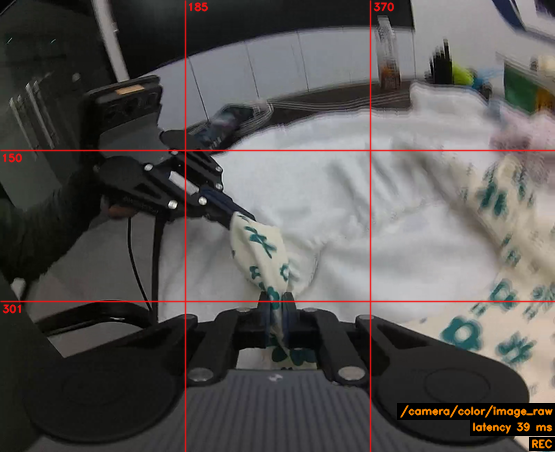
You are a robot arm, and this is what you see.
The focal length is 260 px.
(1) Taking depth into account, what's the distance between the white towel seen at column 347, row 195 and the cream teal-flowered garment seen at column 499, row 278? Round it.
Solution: 18 cm
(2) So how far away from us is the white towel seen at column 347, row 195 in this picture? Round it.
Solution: 26 cm
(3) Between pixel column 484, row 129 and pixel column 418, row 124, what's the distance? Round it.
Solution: 15 cm
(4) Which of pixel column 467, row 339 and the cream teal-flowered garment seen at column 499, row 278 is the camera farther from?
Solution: the cream teal-flowered garment seen at column 499, row 278
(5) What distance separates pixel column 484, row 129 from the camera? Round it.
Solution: 33 cm
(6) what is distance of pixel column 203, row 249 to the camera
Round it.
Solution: 24 cm
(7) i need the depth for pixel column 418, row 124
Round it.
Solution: 33 cm
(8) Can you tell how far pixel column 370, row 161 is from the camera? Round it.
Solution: 29 cm
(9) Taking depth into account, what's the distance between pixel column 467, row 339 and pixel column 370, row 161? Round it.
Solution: 22 cm
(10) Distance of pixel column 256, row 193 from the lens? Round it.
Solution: 29 cm
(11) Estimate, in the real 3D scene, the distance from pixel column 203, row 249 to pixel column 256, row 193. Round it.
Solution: 9 cm
